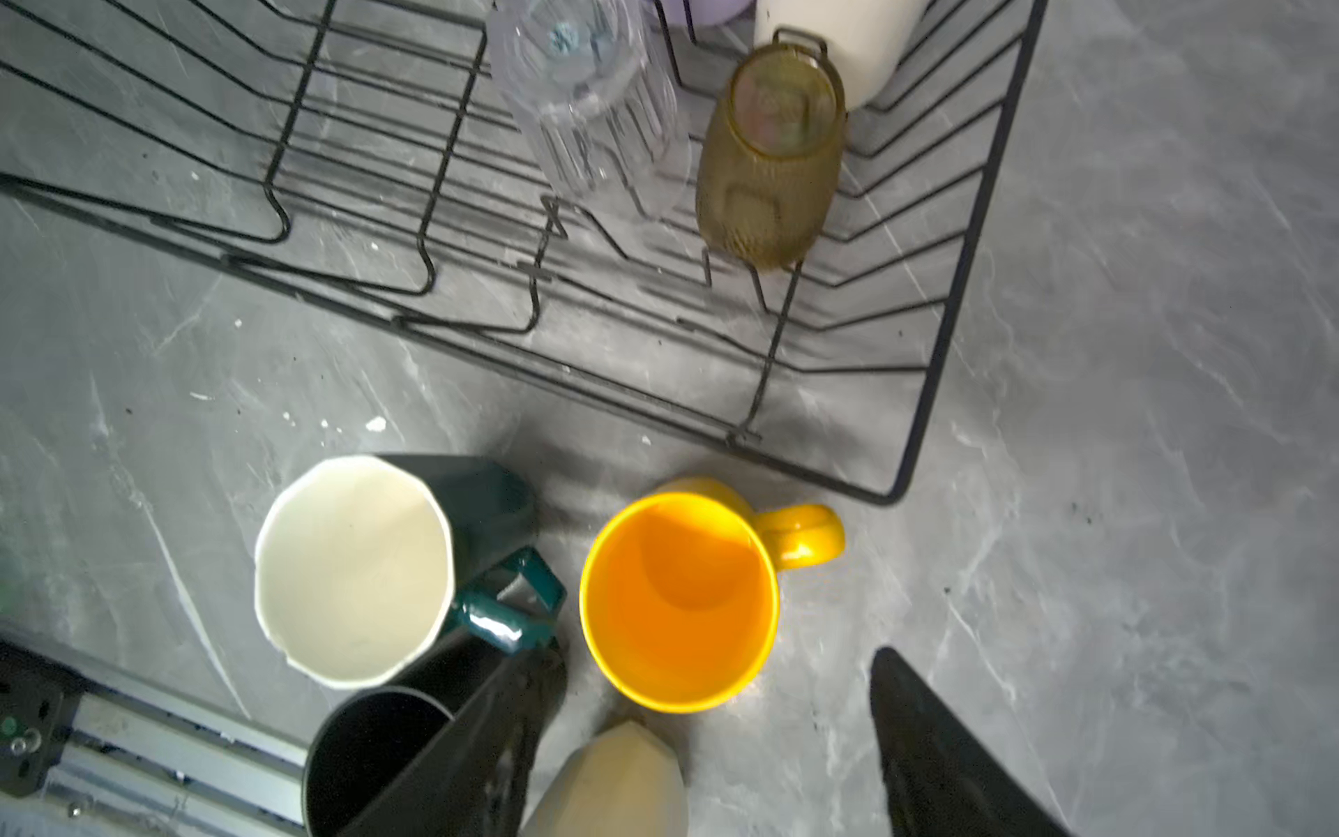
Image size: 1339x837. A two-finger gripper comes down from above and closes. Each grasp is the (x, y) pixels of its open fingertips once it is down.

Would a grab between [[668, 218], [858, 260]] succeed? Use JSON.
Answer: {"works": false, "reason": "slips"}

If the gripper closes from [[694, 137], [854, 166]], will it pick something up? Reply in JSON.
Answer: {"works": true}

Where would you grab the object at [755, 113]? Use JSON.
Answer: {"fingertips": [[688, 152], [855, 174]]}

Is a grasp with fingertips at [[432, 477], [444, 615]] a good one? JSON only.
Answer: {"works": false, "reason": "too_narrow"}

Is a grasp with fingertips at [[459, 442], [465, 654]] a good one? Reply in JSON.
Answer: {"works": true}

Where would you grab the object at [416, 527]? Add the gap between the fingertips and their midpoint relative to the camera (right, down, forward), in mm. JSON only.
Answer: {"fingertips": [[425, 441], [441, 657]], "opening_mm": 90, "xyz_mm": [-120, 61, 210]}

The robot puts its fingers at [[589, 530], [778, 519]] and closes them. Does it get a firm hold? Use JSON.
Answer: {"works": true}

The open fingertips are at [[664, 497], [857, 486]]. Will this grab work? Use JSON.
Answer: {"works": false, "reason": "finger_hits_object"}

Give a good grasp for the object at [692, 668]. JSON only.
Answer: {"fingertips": [[654, 475], [759, 591]]}

